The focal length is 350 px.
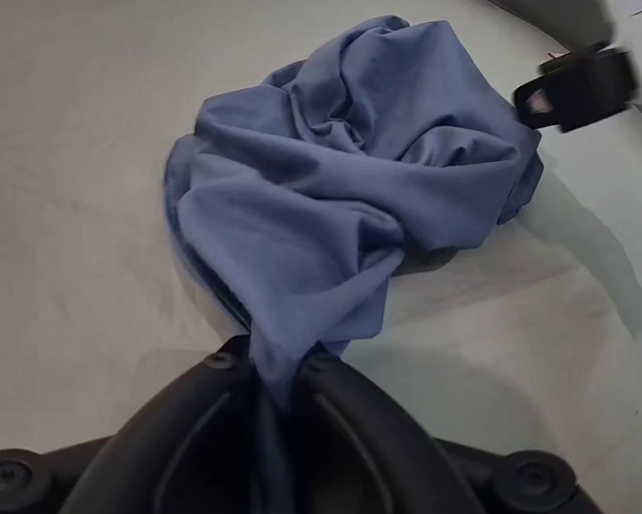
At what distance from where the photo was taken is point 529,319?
213 millimetres

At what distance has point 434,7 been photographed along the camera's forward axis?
63.3 centimetres

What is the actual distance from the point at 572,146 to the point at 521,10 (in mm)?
820

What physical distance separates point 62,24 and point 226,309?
52.3 cm

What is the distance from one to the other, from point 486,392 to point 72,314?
236mm

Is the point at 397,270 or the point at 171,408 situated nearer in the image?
the point at 171,408

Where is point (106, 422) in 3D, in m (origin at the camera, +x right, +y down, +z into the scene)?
(-0.100, 0.087, 0.139)

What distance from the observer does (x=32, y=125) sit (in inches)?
8.89

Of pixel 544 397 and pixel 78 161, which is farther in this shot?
pixel 78 161

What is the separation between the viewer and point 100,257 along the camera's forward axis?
0.18 metres

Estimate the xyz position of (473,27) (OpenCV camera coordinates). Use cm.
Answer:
(35.1, -47.1, 59.9)

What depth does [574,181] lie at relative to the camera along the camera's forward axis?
334mm

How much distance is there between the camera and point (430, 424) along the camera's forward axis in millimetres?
165

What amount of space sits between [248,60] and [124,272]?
0.914 ft

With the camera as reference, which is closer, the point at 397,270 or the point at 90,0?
the point at 397,270

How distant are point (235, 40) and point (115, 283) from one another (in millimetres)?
339

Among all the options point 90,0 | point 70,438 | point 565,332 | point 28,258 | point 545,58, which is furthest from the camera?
point 545,58

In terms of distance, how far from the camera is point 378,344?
18.5cm

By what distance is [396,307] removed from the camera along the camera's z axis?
20.1 centimetres

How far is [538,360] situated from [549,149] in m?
0.29

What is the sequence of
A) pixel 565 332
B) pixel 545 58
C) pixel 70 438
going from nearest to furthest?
pixel 70 438 → pixel 565 332 → pixel 545 58

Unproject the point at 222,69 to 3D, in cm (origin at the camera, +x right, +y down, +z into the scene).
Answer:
(-10.2, -19.6, 31.9)

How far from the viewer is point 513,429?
172mm
